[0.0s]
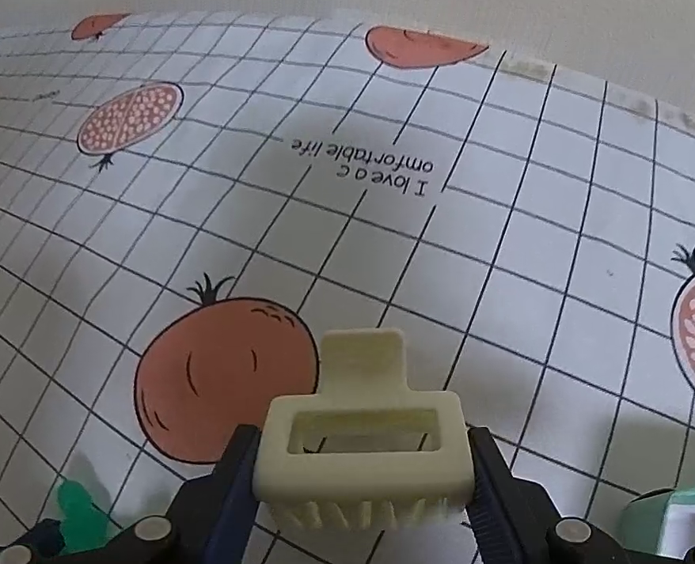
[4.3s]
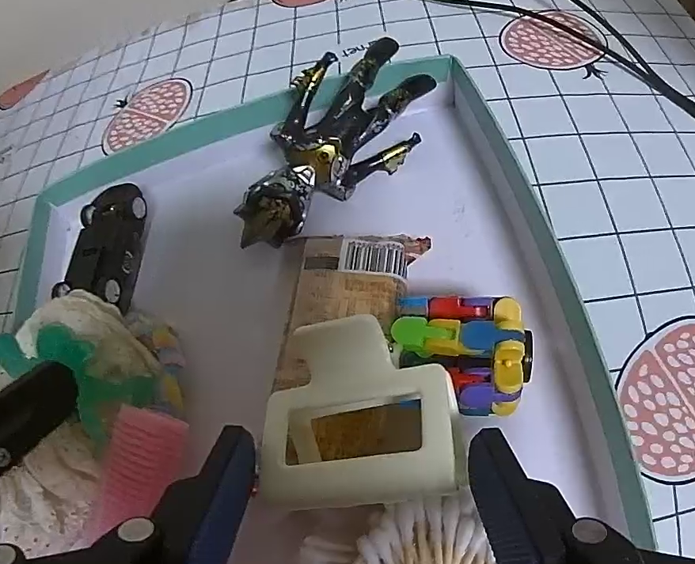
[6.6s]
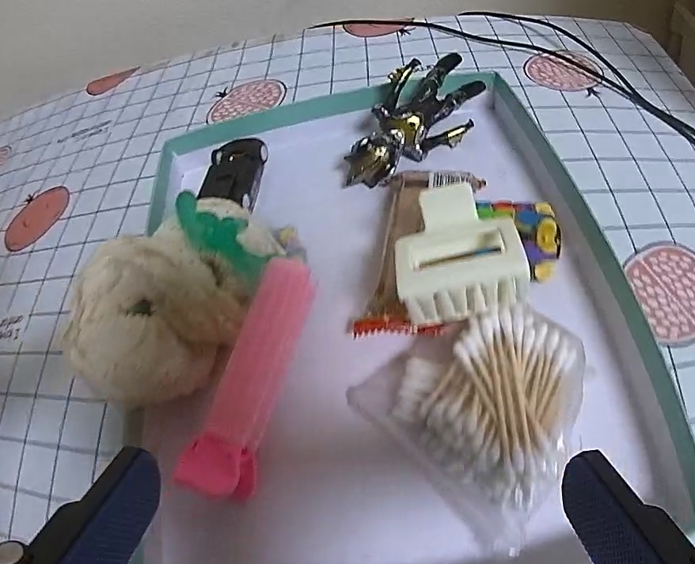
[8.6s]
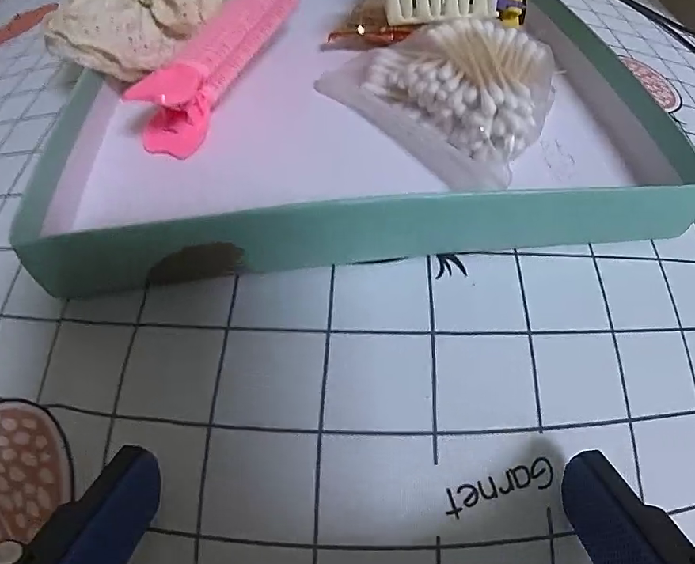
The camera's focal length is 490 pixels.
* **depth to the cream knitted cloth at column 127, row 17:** 0.17 meters
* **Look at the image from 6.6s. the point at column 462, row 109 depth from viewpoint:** 0.31 meters
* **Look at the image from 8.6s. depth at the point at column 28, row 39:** 0.27 meters
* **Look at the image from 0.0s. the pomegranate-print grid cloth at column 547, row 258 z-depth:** 0.17 meters
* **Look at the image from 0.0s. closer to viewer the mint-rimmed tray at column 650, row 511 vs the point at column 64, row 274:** The mint-rimmed tray at column 650, row 511
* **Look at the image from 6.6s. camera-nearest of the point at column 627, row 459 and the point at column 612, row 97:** The point at column 627, row 459
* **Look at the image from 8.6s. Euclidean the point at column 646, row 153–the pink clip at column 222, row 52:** 0.17 meters
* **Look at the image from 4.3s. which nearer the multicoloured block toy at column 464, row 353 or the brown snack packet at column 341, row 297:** The multicoloured block toy
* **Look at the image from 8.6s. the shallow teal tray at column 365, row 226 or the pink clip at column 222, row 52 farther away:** The pink clip
